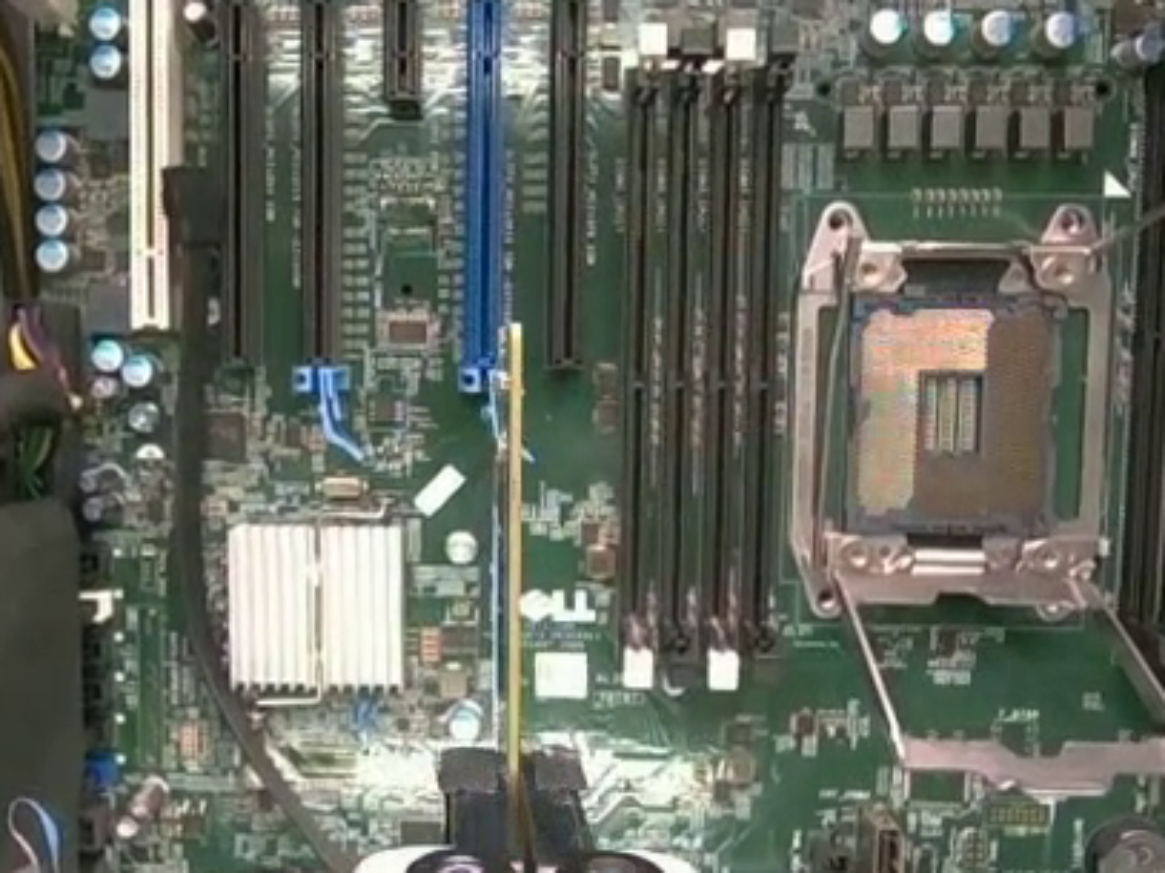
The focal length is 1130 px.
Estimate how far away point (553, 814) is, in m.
0.136
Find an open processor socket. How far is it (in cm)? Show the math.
Location: (948, 393)
Opposite edges: (921, 240), (1019, 784)
Size in pixels = √((1019 − 921)² + (784 − 240)²) = 553 px
Physical size ≈ 12.8 cm
Depth = focal length × physical size ÷ size in pixels = 1130 × 12.8 ÷ 553 = 26.2 cm
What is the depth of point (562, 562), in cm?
28.9
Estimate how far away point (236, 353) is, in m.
0.282
